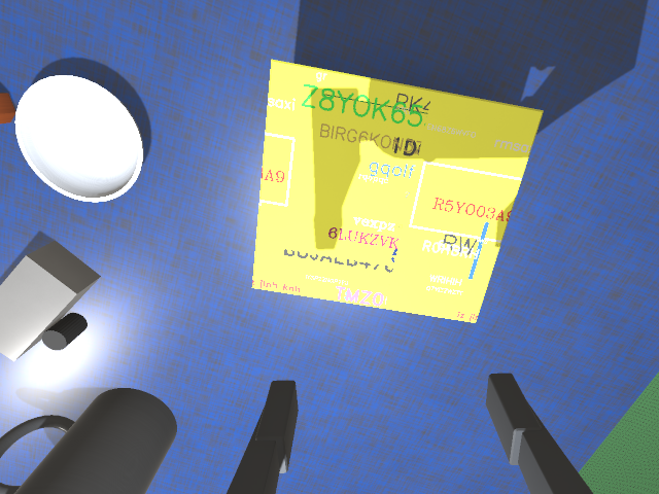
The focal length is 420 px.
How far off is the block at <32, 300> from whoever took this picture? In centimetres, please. Close to 32.4 cm.
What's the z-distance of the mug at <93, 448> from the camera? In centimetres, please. 32.8 cm from the camera.
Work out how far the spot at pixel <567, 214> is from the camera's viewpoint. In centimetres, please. 29.5 cm, roughly.
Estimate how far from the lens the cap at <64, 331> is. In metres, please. Depth: 0.341 m.
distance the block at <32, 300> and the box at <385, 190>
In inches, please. It's about 10.9 in.
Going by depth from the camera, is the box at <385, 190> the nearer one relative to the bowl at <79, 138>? Yep.
